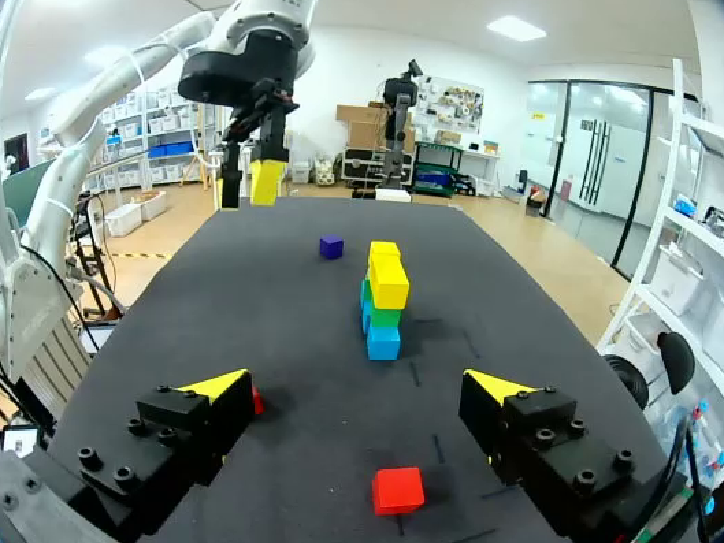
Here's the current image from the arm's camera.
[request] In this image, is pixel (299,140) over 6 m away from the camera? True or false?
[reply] False
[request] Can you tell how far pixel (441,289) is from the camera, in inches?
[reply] 17.2 in
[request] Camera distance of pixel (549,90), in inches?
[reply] 126.4 in
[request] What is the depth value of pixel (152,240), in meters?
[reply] 2.112 m
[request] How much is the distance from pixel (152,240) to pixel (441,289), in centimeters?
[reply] 264.2 cm
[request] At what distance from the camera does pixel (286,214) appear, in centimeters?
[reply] 66.3 cm
